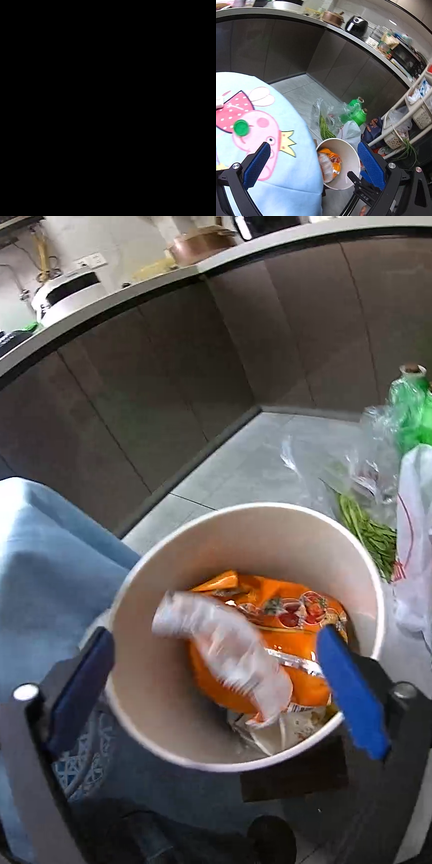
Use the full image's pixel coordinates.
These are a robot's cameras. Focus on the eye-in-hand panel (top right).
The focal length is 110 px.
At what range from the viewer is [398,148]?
25.87 inches

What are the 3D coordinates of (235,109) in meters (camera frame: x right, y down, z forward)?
(-0.208, 0.001, 0.197)

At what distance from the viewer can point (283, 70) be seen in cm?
109.9

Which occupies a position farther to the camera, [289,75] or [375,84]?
[289,75]

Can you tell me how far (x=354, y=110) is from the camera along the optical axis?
0.889 meters

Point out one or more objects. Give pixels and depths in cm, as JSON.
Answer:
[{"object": "green cap", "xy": [241, 127], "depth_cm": 17.9}]

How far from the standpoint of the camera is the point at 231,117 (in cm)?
18.1

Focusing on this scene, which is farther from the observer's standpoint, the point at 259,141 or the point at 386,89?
the point at 386,89

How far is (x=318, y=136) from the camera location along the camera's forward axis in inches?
37.03

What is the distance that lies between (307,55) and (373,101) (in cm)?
94.7

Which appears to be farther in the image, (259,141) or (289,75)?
(289,75)

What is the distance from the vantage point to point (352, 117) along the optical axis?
2.912 feet

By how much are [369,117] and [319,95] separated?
0.668 meters

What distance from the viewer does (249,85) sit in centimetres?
26.1

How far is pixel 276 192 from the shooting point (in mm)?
136

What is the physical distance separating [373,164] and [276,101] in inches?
10.37

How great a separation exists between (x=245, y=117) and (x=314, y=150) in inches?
6.95

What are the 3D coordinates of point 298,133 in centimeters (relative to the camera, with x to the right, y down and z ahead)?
(-5.8, 5.7, 23.9)
